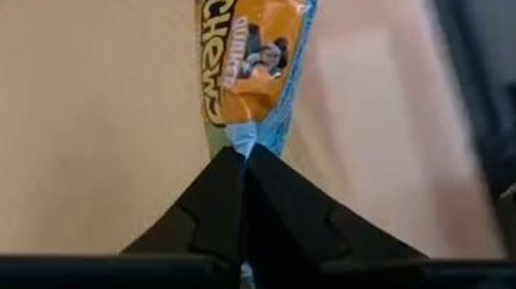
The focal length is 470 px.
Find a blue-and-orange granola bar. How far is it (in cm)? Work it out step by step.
Location: (253, 25)
Endpoints: (197, 35), (306, 41)
Size in the image = sqrt((306 - 197)^2 + (41 - 35)^2) = 109 px
Real size: about 2.7 cm
Depth = focal length * real size / size in the image = 470 * 2.7 / 109 = 11.6 cm
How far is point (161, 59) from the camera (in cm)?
17.3
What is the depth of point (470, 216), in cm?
17.1
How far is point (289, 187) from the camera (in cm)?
8.1
